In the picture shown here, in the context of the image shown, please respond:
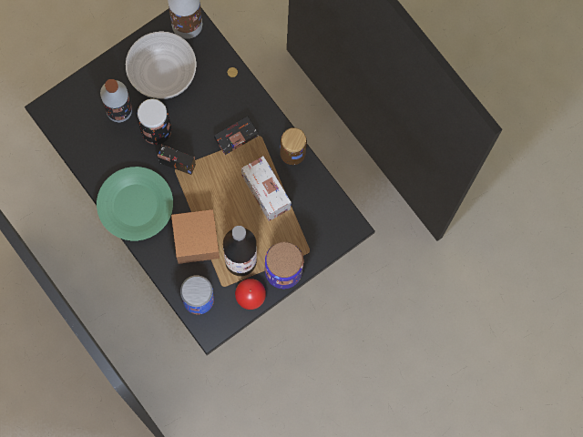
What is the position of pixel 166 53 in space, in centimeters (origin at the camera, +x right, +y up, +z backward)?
(-30.8, 40.7, -350.2)

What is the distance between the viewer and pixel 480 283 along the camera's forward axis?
4.36m

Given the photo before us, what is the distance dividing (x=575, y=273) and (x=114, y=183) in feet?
5.35

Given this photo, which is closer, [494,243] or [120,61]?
[120,61]

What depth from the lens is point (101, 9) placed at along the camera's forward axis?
454.2 cm

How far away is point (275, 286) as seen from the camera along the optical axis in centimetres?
336.2

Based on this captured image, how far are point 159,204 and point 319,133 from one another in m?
1.15

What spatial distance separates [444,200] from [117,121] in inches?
40.81

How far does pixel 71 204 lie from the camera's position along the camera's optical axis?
14.404 ft

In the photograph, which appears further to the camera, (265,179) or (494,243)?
(494,243)

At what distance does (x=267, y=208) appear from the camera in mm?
3349

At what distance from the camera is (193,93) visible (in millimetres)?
3489

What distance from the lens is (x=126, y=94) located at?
3.35 metres

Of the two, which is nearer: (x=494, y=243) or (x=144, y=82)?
(x=144, y=82)

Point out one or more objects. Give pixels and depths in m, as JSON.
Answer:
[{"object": "jar", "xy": [293, 146], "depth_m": 3.338}]

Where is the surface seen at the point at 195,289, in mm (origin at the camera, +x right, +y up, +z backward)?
(-220, -164, -3263)

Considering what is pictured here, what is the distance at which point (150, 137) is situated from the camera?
339.3cm

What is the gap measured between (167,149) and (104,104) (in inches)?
7.21
